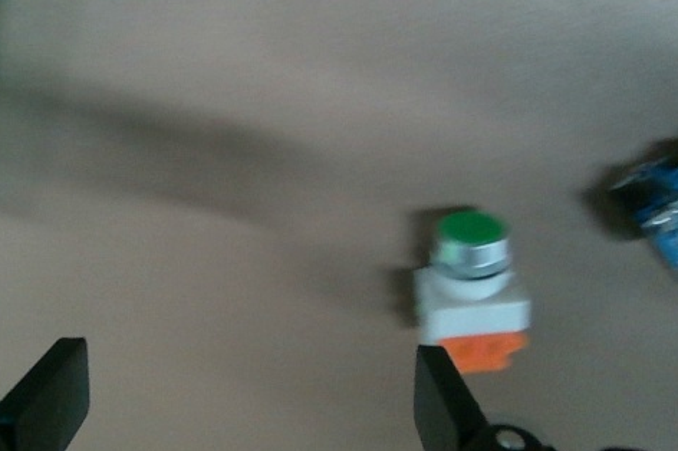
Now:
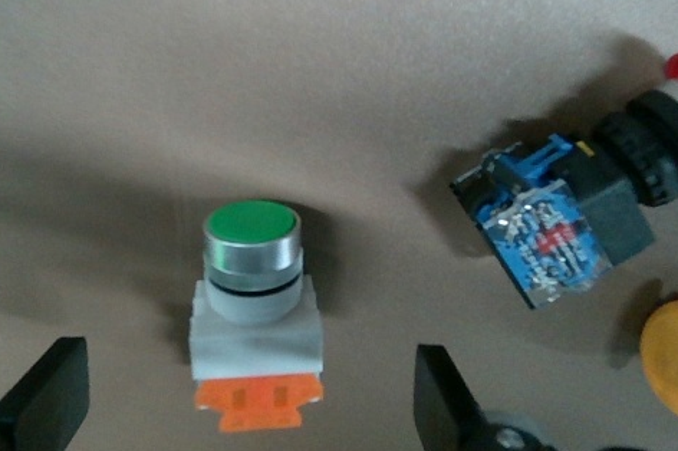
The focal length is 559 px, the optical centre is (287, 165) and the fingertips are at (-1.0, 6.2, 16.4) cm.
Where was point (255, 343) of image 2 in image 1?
[476, 312]
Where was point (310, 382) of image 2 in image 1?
[514, 338]
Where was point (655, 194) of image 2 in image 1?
out of view
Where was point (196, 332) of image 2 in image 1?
[431, 304]
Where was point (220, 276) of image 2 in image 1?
[450, 266]
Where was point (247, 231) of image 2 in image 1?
[472, 237]
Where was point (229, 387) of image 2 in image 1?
[457, 342]
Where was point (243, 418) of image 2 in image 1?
[467, 364]
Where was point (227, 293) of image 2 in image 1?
[455, 278]
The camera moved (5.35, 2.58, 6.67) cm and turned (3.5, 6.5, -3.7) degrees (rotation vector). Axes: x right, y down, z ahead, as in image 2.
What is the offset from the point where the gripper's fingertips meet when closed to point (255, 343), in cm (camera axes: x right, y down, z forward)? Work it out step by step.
Match in image 1: (476, 312)
Lens distortion: small
Without the rotation = (476, 312) rotated by (-3.5, -6.5, 3.7) degrees = (400, 354)
Parallax in x = 400 - 255 = 145 px
Pixels from centre = 400 - 287 = 113 px
Depth = (focal length × move right - pixels from centre × move ahead) / parallax = (559 × 5.35 - 113 × 6.67) / 145 = (2990.65 - 753.71) / 145 = 2236.94 / 145 = 15.4 cm
Right of the camera = (x - centre x) × depth / focal length = (255 - 287) × 15.4 / 559 = -0.9 cm
Down from the camera = (y - centre y) × depth / focal length = (343 - 165) × 15.4 / 559 = 4.9 cm
Offset = (right, down, depth) - fingertips = (-0.9, 4.9, 15.4) - (-1.0, 6.2, 16.4) = (0.1, -1.3, -1.0) cm
Would the fingertips close on that exact spot? maybe
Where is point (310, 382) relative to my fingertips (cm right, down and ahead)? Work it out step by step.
Match in image 1: (514, 338)
Lens distortion: small
Without the rotation = (514, 338) rotated by (-3.5, -6.5, 3.7) degrees = (435, 381)
Parallax in x = 435 - 310 = 125 px
Pixels from centre = 435 - 287 = 148 px
Depth = (focal length × move right - pixels from centre × move ahead) / parallax = (559 × 5.35 - 148 × 6.67) / 125 = (2990.65 - 987.16) / 125 = 2003.49 / 125 = 16.0 cm
Right of the camera = (x - centre x) × depth / focal length = (310 - 287) × 16.0 / 559 = 0.7 cm
Down from the camera = (y - centre y) × depth / focal length = (382 - 165) × 16.0 / 559 = 6.2 cm
Offset = (right, down, depth) - fingertips = (0.7, 6.2, 16.0) - (-1.0, 6.2, 16.4) = (1.7, 0.0, -0.4) cm
Would the fingertips close on that exact spot? yes
